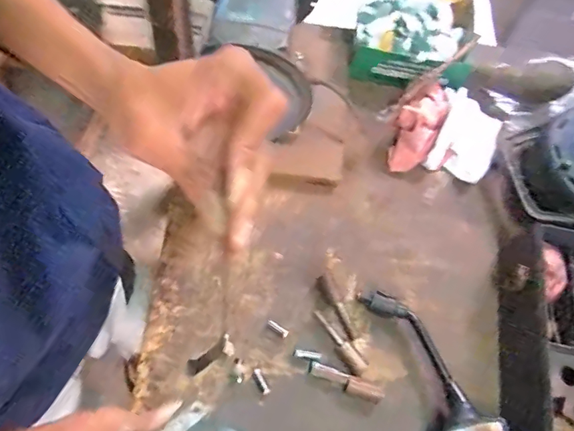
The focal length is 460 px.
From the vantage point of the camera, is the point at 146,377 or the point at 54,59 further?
the point at 146,377

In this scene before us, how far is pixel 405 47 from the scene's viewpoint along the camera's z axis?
2.102ft

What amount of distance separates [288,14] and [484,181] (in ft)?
1.103

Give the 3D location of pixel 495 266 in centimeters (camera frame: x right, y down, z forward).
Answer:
(23.9, 5.9, 53.7)

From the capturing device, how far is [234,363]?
489mm

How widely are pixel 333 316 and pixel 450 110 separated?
31.1 centimetres

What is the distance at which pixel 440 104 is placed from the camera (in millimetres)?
604

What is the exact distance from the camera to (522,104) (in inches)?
25.99

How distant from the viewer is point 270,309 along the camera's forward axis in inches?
20.71

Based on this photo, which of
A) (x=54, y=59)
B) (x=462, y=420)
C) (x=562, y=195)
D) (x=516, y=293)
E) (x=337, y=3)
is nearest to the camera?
(x=54, y=59)

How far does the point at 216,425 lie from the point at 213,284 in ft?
0.490

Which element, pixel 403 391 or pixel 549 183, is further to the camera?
pixel 549 183

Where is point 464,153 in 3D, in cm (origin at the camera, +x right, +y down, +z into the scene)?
(23.5, -8.2, 61.8)

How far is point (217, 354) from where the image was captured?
1.625 ft

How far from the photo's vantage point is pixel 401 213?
594 mm

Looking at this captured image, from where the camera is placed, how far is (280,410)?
48.8cm

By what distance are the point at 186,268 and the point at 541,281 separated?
1.294 ft

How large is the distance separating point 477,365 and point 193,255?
1.130ft

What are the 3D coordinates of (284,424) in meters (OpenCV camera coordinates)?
(-0.003, 0.221, 0.484)

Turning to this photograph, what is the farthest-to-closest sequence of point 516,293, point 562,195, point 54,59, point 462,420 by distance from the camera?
point 562,195 > point 516,293 > point 462,420 > point 54,59

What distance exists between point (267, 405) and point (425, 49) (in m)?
0.500

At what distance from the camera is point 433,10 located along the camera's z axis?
26.25 inches

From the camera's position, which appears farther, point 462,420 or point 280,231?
point 280,231
